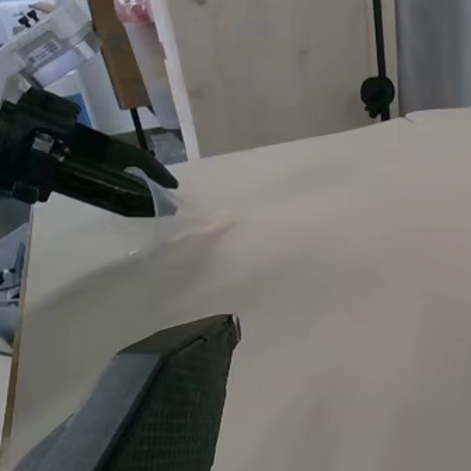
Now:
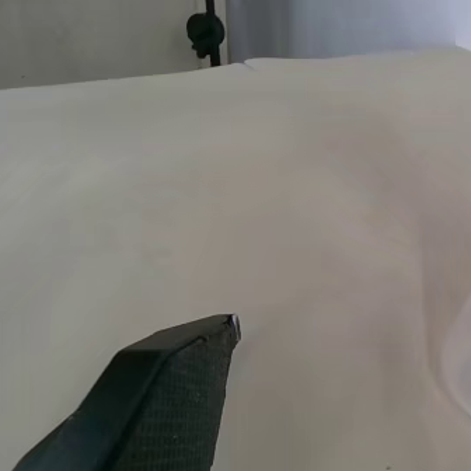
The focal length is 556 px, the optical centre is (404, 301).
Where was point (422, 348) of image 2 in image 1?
out of view
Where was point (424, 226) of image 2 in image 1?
out of view
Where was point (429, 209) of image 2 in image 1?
out of view
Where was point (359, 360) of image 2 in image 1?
out of view
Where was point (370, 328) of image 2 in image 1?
out of view
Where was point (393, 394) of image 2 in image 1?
out of view
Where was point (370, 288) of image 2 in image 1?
out of view
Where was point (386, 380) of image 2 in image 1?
out of view
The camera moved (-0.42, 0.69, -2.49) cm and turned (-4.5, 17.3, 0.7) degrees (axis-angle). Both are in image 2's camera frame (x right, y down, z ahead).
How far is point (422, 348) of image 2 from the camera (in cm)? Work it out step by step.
Same point in image 1: out of view, so can't triangulate
Depth ≈ 24.5 cm
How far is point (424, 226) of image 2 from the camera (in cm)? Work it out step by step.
Same point in image 1: out of view, so can't triangulate
Depth ≈ 34.0 cm
